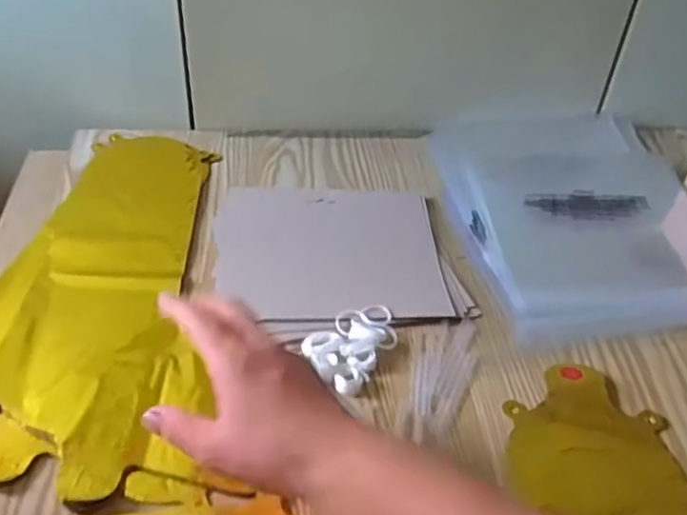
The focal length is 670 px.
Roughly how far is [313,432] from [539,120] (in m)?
0.581

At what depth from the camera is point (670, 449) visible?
1.600 feet

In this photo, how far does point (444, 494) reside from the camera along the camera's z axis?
0.295 metres

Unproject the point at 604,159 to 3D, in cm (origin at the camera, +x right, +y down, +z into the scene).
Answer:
(29.3, -11.1, 80.2)

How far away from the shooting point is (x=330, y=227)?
640 millimetres

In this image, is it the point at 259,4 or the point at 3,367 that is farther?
the point at 259,4

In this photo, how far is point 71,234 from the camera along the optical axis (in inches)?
23.50

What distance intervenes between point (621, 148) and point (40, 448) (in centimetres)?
67.7

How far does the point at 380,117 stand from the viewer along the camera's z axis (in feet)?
2.522

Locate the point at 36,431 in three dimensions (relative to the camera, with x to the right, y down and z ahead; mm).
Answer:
(-211, 120, 444)

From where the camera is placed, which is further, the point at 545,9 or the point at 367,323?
the point at 545,9

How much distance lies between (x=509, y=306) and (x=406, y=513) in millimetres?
306

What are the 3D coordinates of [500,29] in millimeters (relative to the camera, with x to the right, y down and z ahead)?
(167, -245, 748)

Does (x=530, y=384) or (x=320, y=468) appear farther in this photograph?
(x=530, y=384)

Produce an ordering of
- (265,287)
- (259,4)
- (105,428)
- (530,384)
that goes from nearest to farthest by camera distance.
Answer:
(105,428)
(530,384)
(265,287)
(259,4)

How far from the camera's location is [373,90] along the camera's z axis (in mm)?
751

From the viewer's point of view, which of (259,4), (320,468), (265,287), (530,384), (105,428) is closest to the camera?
(320,468)

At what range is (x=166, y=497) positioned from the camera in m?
0.423

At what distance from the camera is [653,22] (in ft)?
3.897

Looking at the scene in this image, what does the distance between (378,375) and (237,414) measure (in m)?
0.190

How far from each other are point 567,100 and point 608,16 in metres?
0.095

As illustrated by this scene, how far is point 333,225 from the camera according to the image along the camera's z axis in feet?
2.102

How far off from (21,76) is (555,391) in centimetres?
65.6
